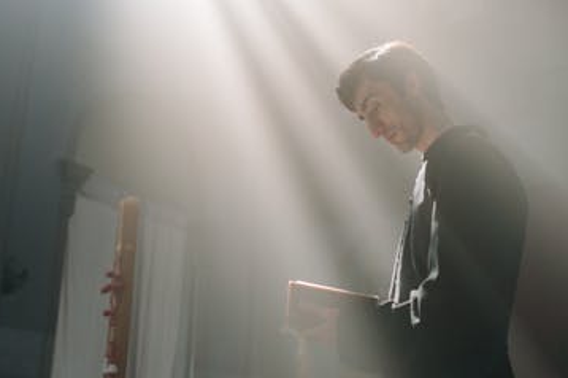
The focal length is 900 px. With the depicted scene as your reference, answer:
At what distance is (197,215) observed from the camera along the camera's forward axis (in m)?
6.74

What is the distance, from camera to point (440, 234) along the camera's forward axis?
1.57 m

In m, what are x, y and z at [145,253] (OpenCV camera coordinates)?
(-0.99, 0.45, 6.58)

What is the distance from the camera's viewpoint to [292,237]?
24.1 ft

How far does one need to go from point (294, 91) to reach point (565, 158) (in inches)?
92.1

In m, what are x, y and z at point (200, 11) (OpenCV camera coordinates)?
(-0.63, -1.35, 6.80)

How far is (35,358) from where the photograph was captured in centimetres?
503

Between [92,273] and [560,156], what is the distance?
151 inches

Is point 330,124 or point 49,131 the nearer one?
point 49,131

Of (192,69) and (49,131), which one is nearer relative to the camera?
(49,131)

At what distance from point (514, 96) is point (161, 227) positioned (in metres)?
3.27

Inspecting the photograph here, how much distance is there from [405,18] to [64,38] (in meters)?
3.69

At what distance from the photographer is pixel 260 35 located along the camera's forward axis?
7457 mm

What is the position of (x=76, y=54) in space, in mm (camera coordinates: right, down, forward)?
(-1291, -840, 5641)

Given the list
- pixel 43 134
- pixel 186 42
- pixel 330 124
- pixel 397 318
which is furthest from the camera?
pixel 330 124

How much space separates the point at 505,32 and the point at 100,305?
168 inches

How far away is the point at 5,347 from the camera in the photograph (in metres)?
4.89

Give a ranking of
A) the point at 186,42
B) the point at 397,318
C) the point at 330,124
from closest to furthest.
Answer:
the point at 397,318, the point at 186,42, the point at 330,124

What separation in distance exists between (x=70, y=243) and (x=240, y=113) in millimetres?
1791

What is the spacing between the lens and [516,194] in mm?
1625

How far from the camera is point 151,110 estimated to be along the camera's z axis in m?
6.33

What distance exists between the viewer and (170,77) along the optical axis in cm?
638

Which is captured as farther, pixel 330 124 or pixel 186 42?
pixel 330 124
